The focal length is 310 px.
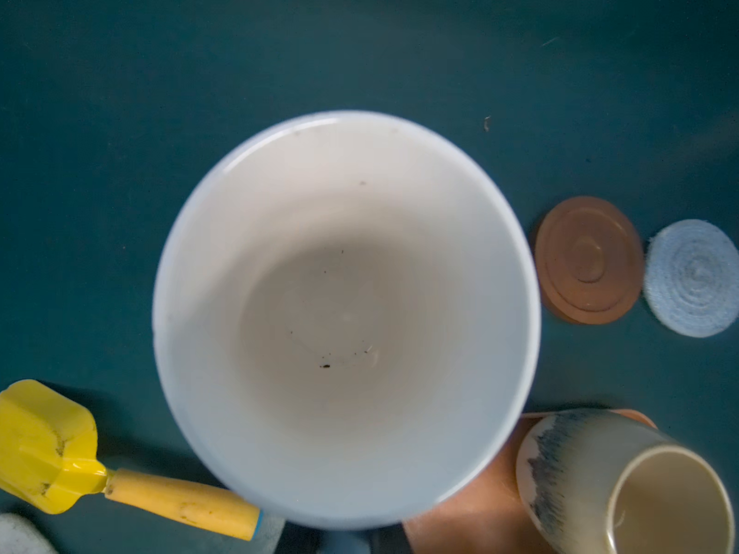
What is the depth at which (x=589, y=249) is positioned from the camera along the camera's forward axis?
0.992 ft

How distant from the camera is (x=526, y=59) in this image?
0.328 m

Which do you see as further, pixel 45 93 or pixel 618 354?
pixel 618 354

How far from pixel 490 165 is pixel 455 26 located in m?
0.127

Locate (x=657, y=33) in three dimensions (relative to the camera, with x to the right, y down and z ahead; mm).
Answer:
(282, -225, 366)

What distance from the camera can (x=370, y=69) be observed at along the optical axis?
29.1 centimetres

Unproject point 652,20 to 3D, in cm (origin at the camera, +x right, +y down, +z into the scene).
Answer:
(27.9, -23.7, 36.7)

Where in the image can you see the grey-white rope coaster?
[694,277]

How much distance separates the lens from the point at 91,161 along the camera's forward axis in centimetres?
22.7

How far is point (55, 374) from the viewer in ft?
0.651

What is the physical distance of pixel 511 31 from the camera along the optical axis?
32.9cm

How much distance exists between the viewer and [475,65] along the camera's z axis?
0.315m

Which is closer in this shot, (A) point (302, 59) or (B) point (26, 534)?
(B) point (26, 534)

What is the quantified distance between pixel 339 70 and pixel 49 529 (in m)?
0.398

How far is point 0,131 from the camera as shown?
0.711 ft

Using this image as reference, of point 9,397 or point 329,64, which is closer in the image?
point 9,397

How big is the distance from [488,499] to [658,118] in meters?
0.375

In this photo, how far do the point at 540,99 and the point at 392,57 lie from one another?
0.144 metres
